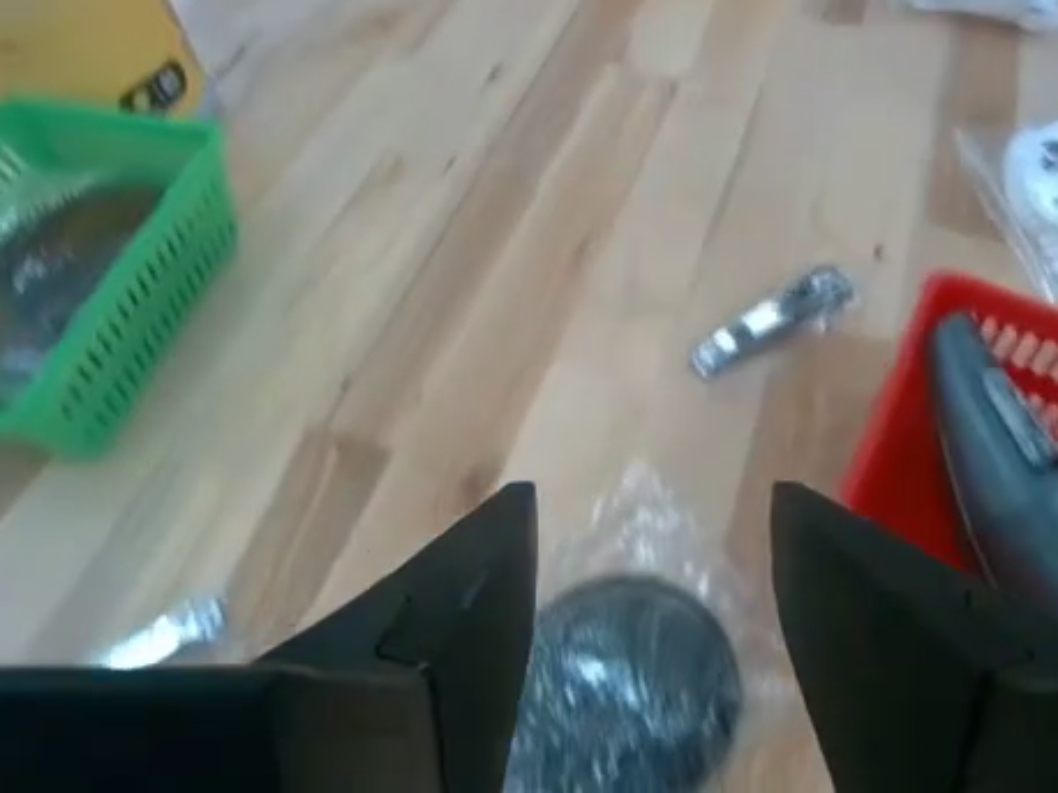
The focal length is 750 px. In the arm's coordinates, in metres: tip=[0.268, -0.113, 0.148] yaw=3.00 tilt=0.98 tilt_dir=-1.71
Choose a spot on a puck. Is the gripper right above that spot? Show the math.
Puck: at (627, 678)
Spot straight below the gripper: (633, 731)
Offset right in the picture ~ -0.001 m
Offset up in the picture ~ 0.016 m
Picture right, in the arm's axes = (cos(yaw), sin(yaw)) = (cos(3.00), sin(3.00)) = (-0.990, 0.141)
Picture up, in the arm's axes = (-sin(yaw), cos(yaw)) = (-0.141, -0.990)
Move = offset right * picture right + offset up * picture up = -0.001 * (-0.990, 0.141) + 0.016 * (-0.141, -0.990) = (-0.001, -0.016) m
Goal = tip + move = (0.268, -0.113) + (-0.001, -0.016) = (0.267, -0.129) m
Length of the move = sqrt((-0.001)**2 + (-0.016)**2) = 0.016 m
Lined up (within 0.02 m)? 0.016 < 0.02, so yes
